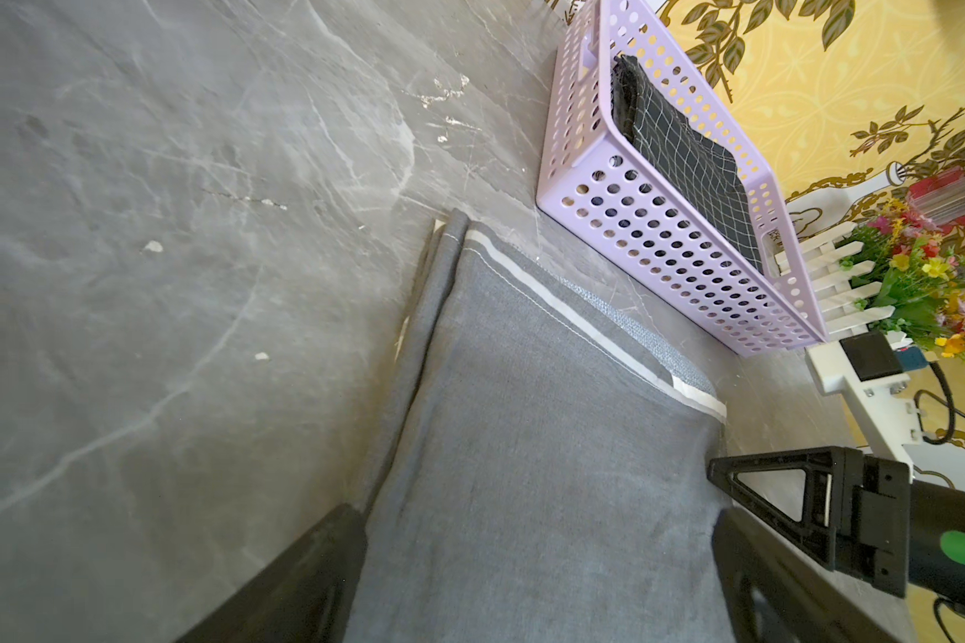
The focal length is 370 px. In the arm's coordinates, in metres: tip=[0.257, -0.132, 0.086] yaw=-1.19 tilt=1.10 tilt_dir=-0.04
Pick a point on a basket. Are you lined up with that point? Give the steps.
Basket: pixel (605, 195)
Where the gripper would land, going straight down: (410, 525)
Error right in the image ≈ 0.092 m
Error up in the image ≈ 0.190 m
Image right, in the arm's axes = (cos(yaw), sin(yaw)) = (cos(-1.19), sin(-1.19)) = (0.372, -0.928)
Image up, in the arm's axes = (-sin(yaw), cos(yaw)) = (0.928, 0.372)
Move = error right · image right + error up · image up = 0.092 · (0.372, -0.928) + 0.190 · (0.928, 0.372) = (0.211, -0.015) m
Goal = tip + move = (0.257, -0.132) + (0.211, -0.015) = (0.468, -0.147) m
Length of the move = √(0.211² + (-0.015)²) = 0.212 m
Lined up (within 0.02 m)? 0.212 ≥ 0.02, so no
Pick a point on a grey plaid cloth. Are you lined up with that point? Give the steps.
Grey plaid cloth: pixel (693, 163)
Where the gripper would land, going straight down: (410, 525)
Error right in the image ≈ 0.228 m
Error up in the image ≈ 0.303 m
Image right, in the arm's axes = (cos(yaw), sin(yaw)) = (cos(-1.19), sin(-1.19)) = (0.372, -0.928)
Image up, in the arm's axes = (-sin(yaw), cos(yaw)) = (0.928, 0.372)
Move = error right · image right + error up · image up = 0.228 · (0.372, -0.928) + 0.303 · (0.928, 0.372) = (0.366, -0.099) m
Goal = tip + move = (0.257, -0.132) + (0.366, -0.099) = (0.623, -0.231) m
Length of the move = √(0.366² + (-0.099)²) = 0.379 m
Lined up (within 0.02 m)? 0.379 ≥ 0.02, so no
